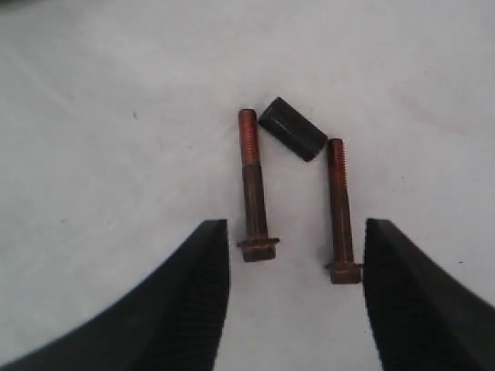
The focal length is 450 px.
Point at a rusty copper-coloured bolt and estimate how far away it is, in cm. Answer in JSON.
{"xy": [344, 271], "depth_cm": 21.3}
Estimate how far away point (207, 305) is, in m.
0.095
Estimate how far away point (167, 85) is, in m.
0.217
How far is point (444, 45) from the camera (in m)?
0.283
